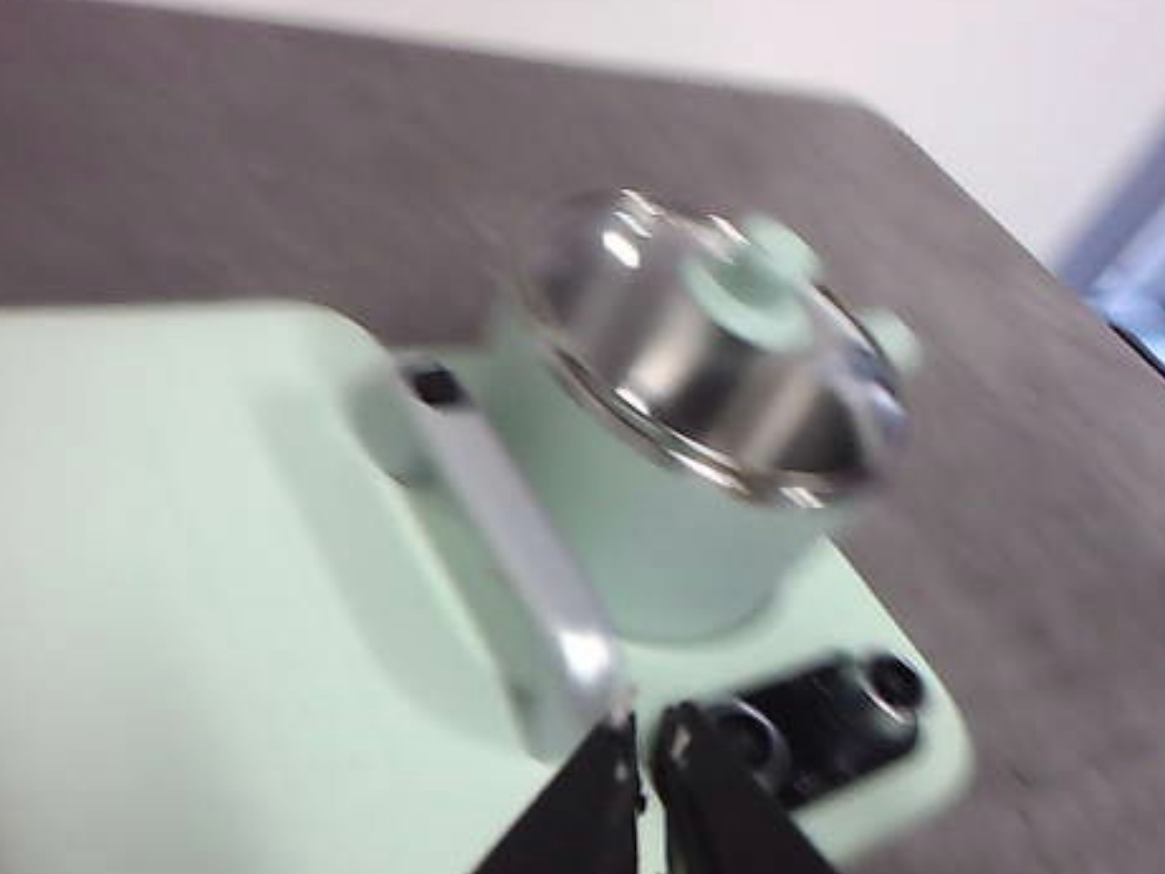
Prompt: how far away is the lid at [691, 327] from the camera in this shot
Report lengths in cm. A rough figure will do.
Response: around 42 centimetres

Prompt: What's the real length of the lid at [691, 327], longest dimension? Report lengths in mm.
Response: around 146 millimetres

